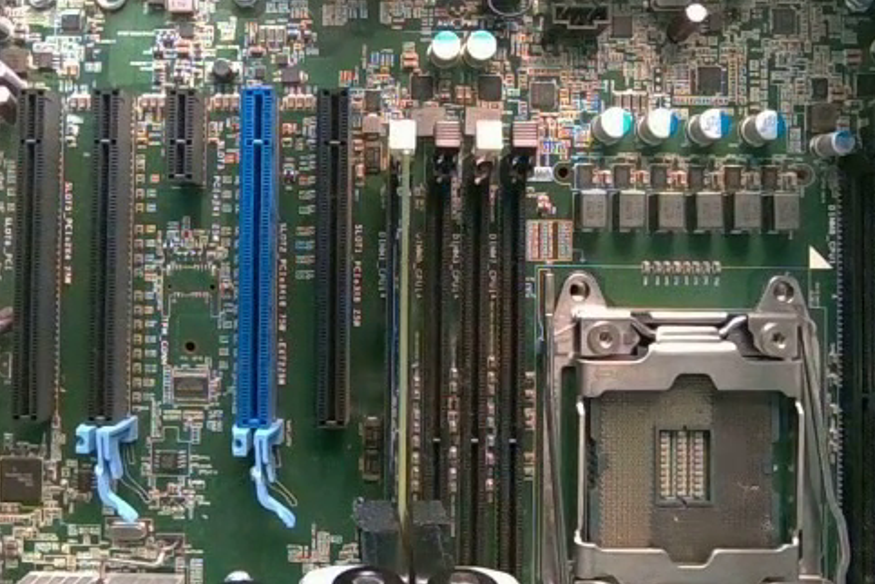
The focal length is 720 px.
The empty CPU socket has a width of 0.045 meters.
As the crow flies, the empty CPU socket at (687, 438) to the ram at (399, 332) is 0.084 meters.
